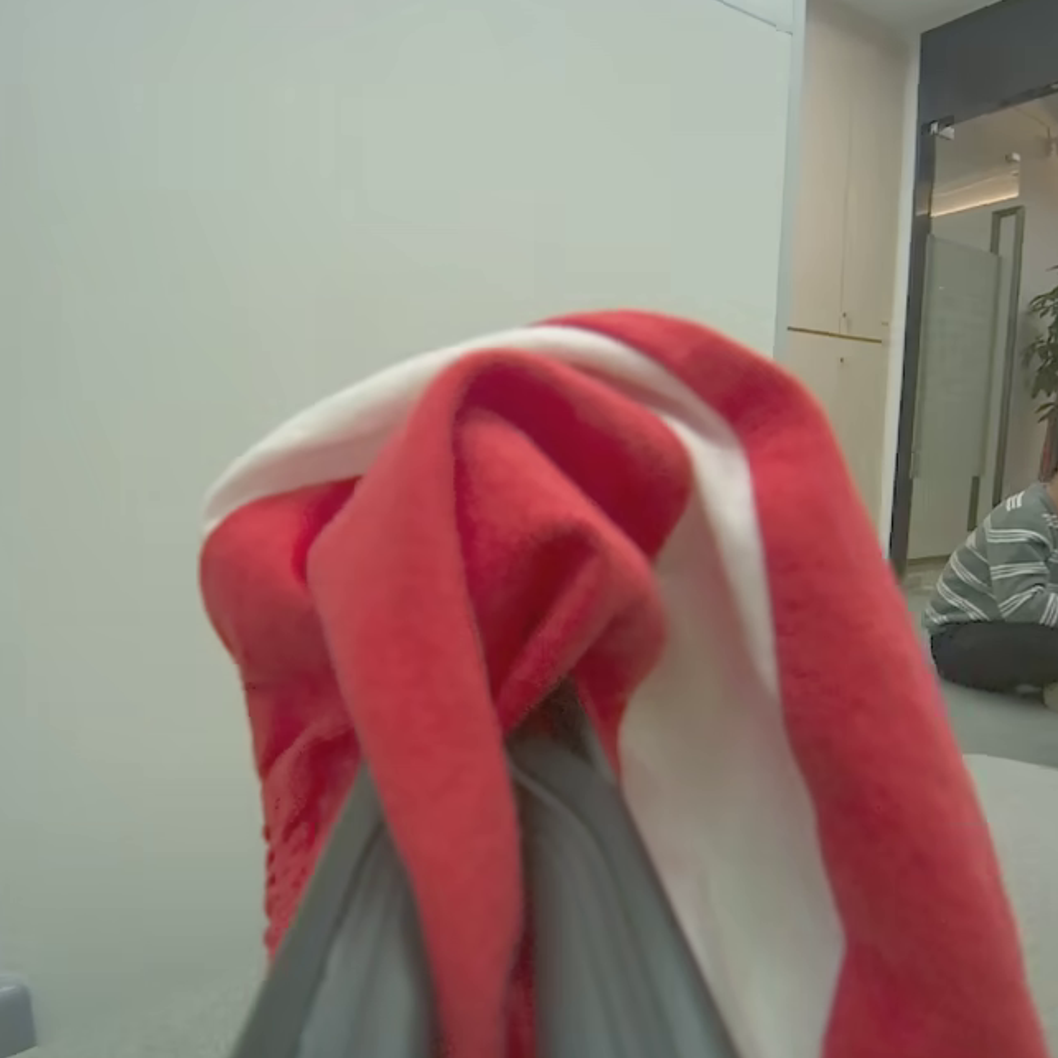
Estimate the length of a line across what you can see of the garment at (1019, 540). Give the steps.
True size ≈ 34.7 cm
Endpoints: (1018, 621), (1020, 492)
Size in pixels = √((1020 - 1018)² + (621 - 492)²) = 129 px
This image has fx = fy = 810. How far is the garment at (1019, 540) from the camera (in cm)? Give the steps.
Distance = focal length · true size / size in pixels = 810 · 34.7 / 129 = 217.9 cm
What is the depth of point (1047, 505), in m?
2.092
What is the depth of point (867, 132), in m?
3.501
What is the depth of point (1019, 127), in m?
3.509
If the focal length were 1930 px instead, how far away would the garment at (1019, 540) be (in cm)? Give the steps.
Distance = focal length · true size / size in pixels = 1930 · 34.7 / 129 = 519.2 cm
